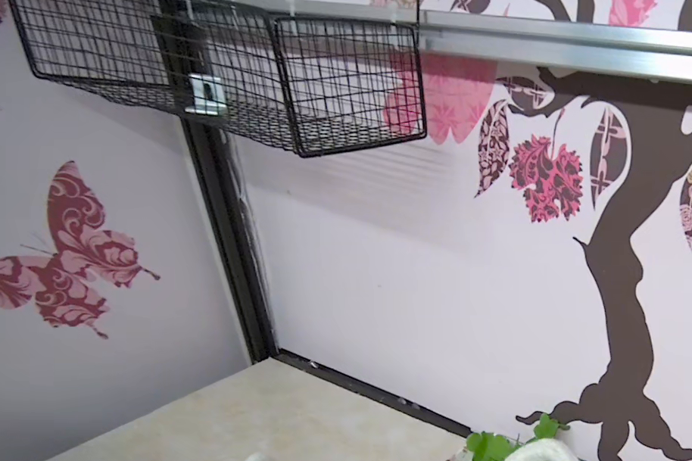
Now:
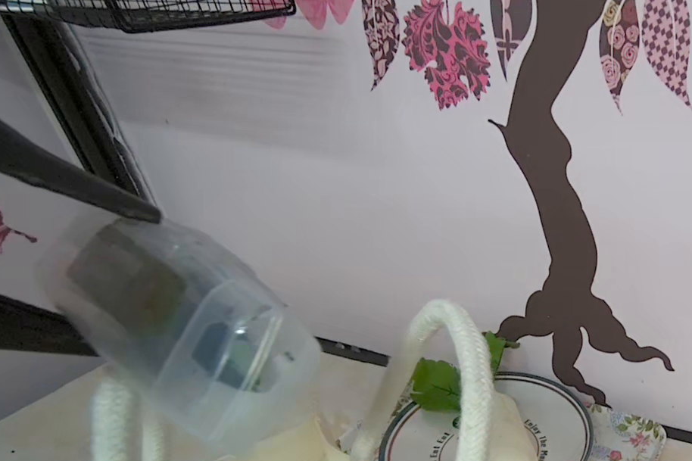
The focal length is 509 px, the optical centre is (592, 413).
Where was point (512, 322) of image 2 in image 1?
[566, 407]
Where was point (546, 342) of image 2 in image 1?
[594, 429]
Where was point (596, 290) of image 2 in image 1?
[648, 391]
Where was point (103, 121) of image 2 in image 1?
[234, 184]
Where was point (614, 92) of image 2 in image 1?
[688, 234]
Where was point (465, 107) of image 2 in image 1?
[554, 223]
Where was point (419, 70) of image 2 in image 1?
[519, 189]
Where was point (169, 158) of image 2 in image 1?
[283, 222]
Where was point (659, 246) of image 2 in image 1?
out of view
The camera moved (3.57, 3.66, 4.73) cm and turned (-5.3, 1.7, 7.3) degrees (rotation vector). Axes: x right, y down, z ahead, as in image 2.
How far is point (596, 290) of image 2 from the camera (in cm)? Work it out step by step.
In image 1: (648, 391)
Lens distortion: small, but non-square pixels can throw off triangulation
Depth by eye: about 53.1 cm
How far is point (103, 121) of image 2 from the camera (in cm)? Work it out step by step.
In image 1: (234, 184)
Lens distortion: small, but non-square pixels can throw off triangulation
Depth by eye: about 60.0 cm
